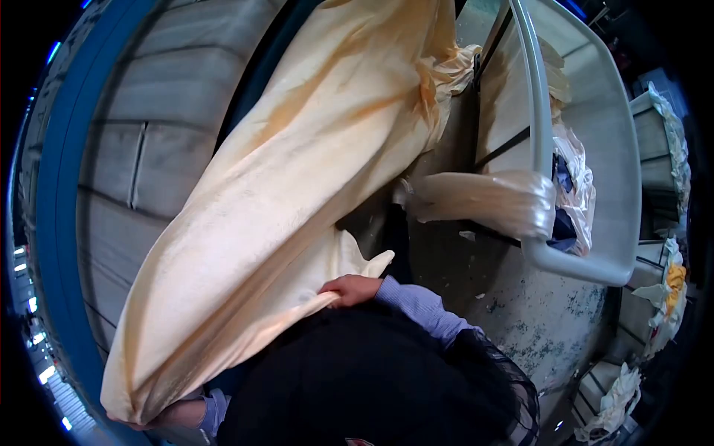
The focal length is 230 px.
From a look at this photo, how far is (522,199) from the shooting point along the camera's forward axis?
38.9 centimetres

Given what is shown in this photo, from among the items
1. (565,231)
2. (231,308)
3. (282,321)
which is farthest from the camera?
(565,231)

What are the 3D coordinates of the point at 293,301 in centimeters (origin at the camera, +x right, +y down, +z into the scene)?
(-12.8, 14.4, 42.6)

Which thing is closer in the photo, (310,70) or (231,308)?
(231,308)

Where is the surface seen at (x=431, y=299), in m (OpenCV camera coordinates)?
(0.132, 0.127, 0.389)

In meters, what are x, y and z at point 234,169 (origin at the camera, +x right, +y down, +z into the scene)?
(-0.182, -0.088, 0.292)

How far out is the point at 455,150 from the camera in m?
1.065

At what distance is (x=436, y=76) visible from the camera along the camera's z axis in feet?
3.581

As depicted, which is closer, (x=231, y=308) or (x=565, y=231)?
(x=231, y=308)

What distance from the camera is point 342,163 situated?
0.451m

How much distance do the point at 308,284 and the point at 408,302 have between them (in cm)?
23.5

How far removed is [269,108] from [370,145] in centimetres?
26.0

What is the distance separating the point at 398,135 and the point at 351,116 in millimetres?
510

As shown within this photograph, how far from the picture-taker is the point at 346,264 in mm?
592

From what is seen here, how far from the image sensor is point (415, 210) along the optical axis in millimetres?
1152

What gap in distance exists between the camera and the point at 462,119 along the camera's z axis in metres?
1.043

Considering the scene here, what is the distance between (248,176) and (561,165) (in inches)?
41.42

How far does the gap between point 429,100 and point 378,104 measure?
25.08 inches

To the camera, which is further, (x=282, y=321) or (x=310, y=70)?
(x=310, y=70)

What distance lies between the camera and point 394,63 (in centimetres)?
69.4

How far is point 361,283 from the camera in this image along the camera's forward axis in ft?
1.349

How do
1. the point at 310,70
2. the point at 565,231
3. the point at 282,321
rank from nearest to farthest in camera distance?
the point at 282,321, the point at 310,70, the point at 565,231

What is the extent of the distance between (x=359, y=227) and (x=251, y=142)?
89.7cm
